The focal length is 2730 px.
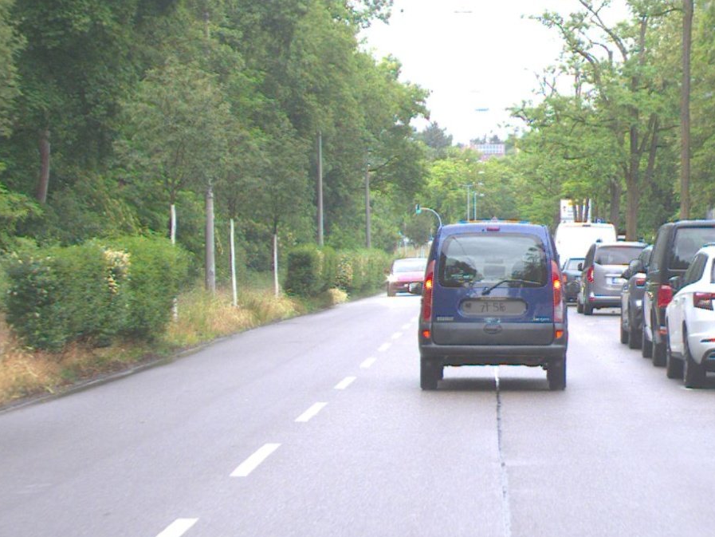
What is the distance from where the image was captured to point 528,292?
28749 mm

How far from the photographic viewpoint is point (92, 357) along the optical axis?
117 feet

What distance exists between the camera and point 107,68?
6758cm

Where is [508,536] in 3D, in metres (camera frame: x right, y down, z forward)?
(0.79, 1.39, 14.29)

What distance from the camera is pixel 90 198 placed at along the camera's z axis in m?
73.8

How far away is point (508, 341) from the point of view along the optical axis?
28.8 meters

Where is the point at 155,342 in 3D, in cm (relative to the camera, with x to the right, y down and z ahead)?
(-302, 110, 4115)

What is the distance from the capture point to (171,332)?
40.5 meters

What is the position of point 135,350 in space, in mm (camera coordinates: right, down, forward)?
(-3104, 1141, 38469)

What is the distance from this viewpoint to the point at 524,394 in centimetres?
2903

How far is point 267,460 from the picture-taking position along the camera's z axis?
19599 millimetres

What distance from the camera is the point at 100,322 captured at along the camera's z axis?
34198 mm
